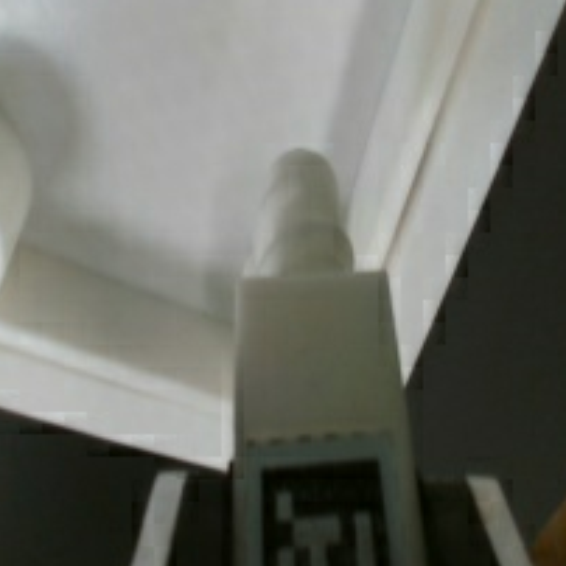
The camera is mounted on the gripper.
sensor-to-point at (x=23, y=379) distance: 176 millimetres
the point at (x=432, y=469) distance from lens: 249 millimetres
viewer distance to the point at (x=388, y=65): 153 millimetres
